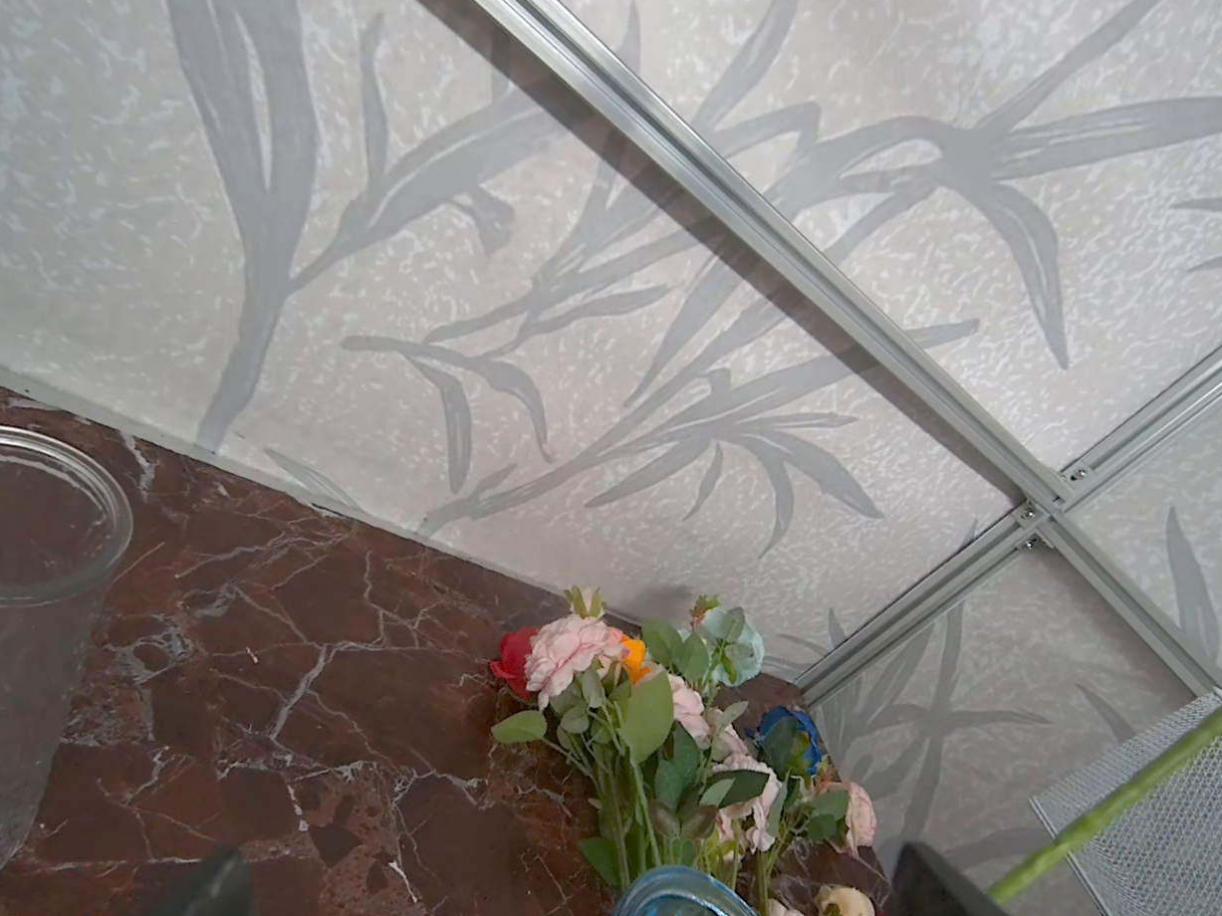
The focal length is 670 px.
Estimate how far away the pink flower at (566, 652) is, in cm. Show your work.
Physical span ≈ 7.4 cm
Opposite edges: (527, 674), (612, 628)
Apparent span = √((612 - 527)² + (674 - 628)²) = 97 px
Distance = focal length · physical span / apparent span = 670 · 7.4 / 97 = 51.1 cm
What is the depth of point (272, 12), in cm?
39.9
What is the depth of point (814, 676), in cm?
94.8
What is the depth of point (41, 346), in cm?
49.3
